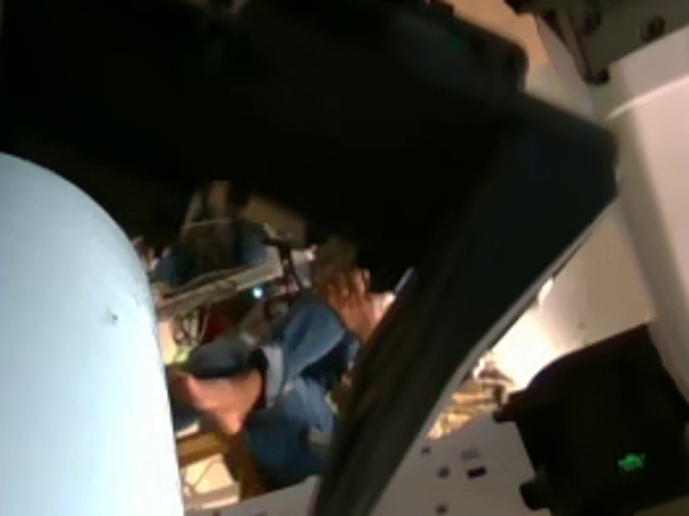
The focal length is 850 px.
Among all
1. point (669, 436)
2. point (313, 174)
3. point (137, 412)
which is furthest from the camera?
point (669, 436)

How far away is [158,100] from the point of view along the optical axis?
0.527 feet

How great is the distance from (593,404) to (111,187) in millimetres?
273

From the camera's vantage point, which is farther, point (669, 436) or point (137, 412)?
point (669, 436)

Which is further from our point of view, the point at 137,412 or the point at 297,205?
the point at 297,205

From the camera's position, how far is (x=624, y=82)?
263mm

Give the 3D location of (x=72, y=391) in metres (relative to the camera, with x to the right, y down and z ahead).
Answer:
(-0.026, 0.013, 0.077)

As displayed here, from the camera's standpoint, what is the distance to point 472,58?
160 mm

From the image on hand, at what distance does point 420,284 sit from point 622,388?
0.271 m

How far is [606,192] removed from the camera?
0.148 meters

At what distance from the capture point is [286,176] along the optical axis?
0.535 feet

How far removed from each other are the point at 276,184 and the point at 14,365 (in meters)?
0.094

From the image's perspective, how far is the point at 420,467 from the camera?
15.73 inches

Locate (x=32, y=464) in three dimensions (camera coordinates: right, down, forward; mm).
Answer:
(-24, 16, 63)

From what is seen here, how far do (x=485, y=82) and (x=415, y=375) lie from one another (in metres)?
0.056

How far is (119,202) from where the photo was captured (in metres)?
0.173

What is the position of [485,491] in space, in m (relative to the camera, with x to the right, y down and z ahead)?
(0.060, 0.103, 0.384)

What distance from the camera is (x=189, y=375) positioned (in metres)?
1.858

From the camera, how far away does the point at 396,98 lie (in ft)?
0.501

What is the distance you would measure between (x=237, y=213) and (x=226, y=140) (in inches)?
0.72

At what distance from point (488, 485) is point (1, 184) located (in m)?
0.317

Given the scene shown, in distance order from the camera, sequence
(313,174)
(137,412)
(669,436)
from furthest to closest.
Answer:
(669,436) > (313,174) > (137,412)
